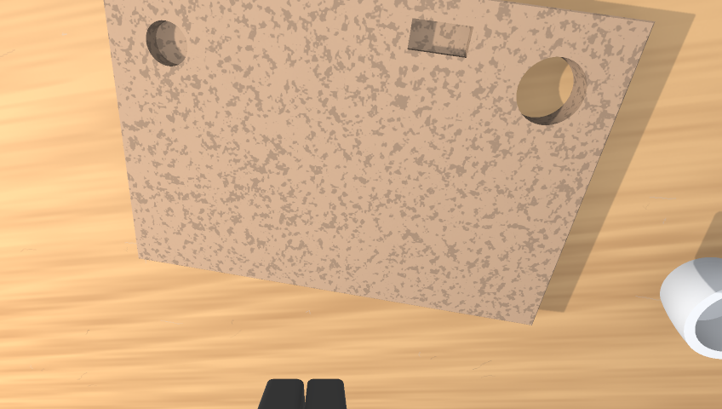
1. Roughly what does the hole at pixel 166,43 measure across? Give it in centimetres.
1.5cm
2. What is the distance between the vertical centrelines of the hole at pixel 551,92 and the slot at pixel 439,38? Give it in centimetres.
4.1cm
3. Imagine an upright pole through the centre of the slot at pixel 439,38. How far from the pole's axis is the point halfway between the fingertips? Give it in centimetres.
7.9cm
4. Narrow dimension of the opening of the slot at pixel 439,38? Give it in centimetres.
0.9cm
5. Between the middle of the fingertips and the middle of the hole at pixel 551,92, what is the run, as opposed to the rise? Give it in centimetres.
8.8cm
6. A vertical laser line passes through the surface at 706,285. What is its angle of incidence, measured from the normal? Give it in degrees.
87 degrees
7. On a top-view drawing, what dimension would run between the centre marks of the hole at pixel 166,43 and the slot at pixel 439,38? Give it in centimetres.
9.3cm
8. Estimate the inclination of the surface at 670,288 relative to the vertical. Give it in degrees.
10 degrees
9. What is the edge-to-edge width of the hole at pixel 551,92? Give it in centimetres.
2.2cm
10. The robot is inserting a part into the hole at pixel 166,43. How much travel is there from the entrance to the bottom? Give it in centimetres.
0.6cm
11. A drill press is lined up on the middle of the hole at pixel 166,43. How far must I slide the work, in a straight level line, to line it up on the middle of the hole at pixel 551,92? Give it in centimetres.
13.1cm
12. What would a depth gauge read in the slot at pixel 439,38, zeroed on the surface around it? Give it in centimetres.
0.6cm
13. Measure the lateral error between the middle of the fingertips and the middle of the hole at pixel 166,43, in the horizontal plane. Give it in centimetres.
9.5cm
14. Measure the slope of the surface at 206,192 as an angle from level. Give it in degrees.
0 degrees
